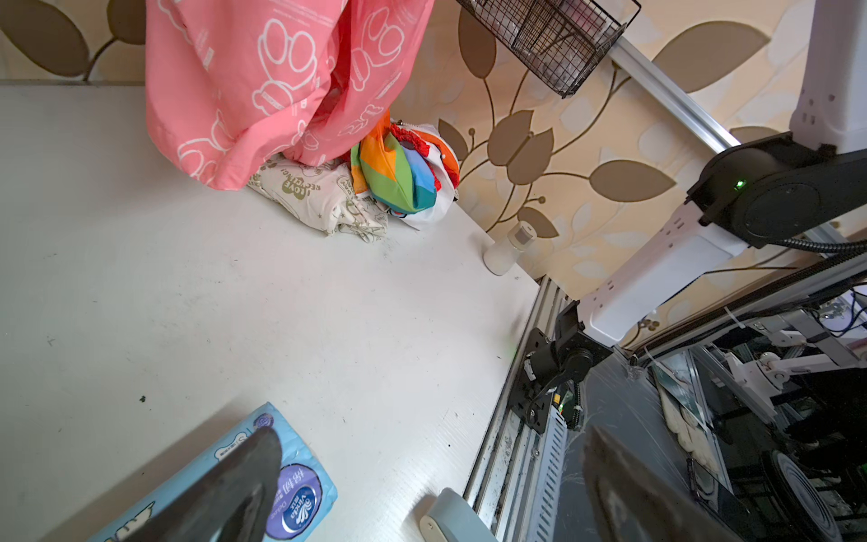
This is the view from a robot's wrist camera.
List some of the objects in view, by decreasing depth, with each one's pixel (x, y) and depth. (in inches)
white plastic bottle: [505, 253]; 24.7 in
rainbow fabric bag: [380, 164]; 18.3 in
beige printed cloth bag: [323, 197]; 17.2 in
grey plastic object: [546, 503]; 16.0 in
pink apron: [231, 86]; 9.3 in
blue tissue pack: [305, 494]; 9.3 in

